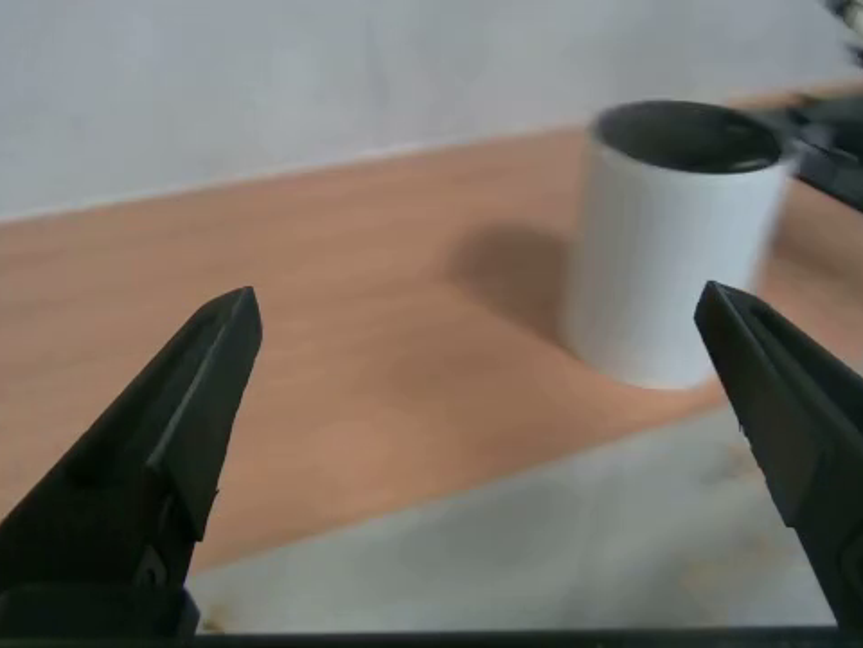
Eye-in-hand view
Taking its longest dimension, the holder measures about 9.2 inches.
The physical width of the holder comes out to 5.4 inches.
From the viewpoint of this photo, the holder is 16.4 inches away.
